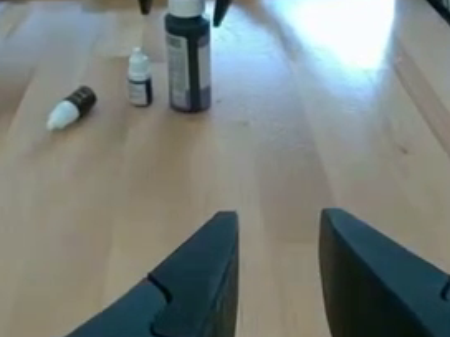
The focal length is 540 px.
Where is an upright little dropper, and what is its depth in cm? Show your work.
Location: (139, 80)
Edges: (140, 48), (140, 106)
Size in the image = 106 - 48 = 58 px
Actual size ≈ 4.7 cm
Depth = focal length · actual size / size in the image = 540 · 4.7 / 58 = 43.8 cm
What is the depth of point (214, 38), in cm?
54.2
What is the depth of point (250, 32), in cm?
55.7
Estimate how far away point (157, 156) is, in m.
0.388
